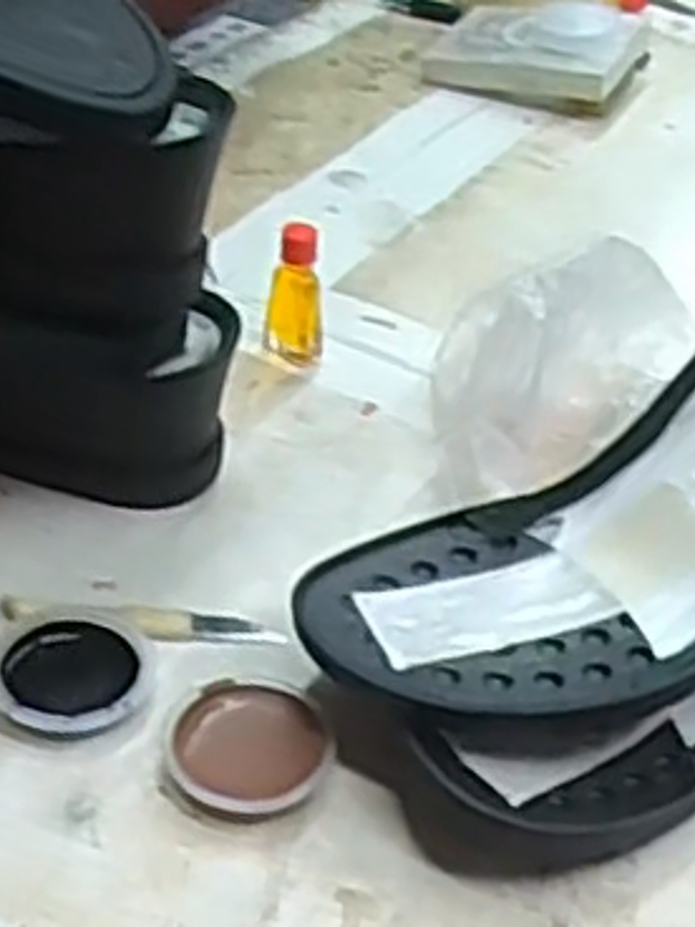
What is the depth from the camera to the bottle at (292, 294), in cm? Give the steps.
Opposite edges: (295, 220), (295, 366)
Actual size across the view ~ 5.4 cm
Apparent size = 366 - 220 = 146 px
Focal length ~ 1460 px
Distance = focal length * actual size / apparent size = 1460 * 5.4 / 146 = 54.0 cm
